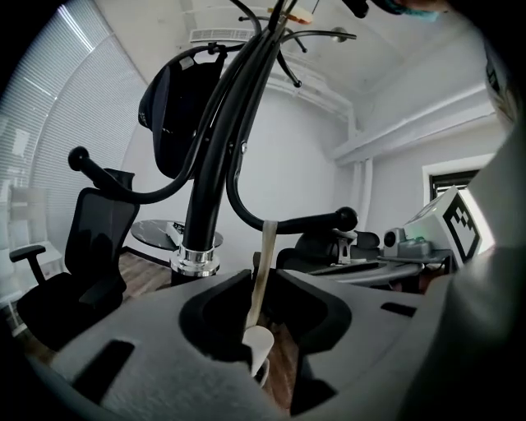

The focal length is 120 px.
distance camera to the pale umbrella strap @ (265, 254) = 0.3 ft
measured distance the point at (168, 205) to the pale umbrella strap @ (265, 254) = 5.8 ft
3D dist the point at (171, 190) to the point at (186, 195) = 5.3 ft
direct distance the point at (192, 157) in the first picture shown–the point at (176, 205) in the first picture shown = 5.5 ft
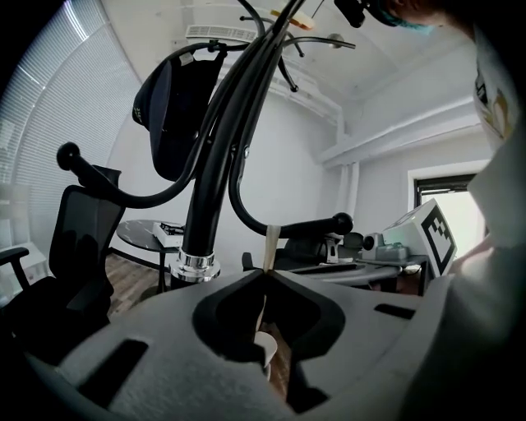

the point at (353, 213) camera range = 4.5 ft
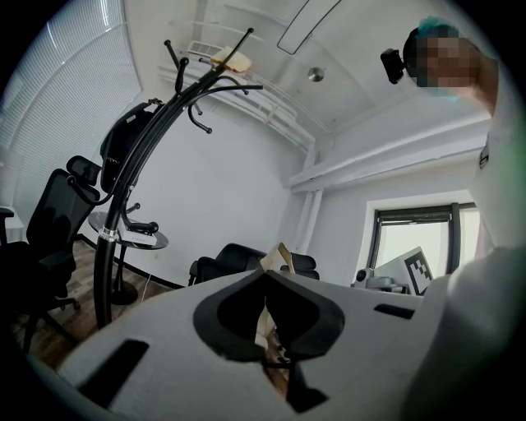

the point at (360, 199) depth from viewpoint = 4.1 ft
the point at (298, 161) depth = 7.3 ft
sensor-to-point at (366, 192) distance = 3.9 ft
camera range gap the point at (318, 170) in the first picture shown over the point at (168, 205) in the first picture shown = 0.9 ft
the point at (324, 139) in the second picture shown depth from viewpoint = 6.0 ft
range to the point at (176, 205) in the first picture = 4.6 ft
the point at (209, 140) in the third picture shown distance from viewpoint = 5.4 ft
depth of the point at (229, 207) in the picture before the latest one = 4.9 ft
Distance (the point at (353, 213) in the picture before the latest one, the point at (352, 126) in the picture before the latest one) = 4.4 ft
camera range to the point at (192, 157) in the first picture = 0.3 ft
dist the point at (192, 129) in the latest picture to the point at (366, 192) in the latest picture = 8.3 ft
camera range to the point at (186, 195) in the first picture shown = 4.7 ft
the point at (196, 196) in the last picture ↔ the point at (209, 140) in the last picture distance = 2.8 ft
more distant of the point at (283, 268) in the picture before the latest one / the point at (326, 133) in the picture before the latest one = the point at (326, 133) in the picture before the latest one
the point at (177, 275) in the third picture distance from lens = 4.4 ft
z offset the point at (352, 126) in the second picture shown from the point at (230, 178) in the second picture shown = 4.4 ft
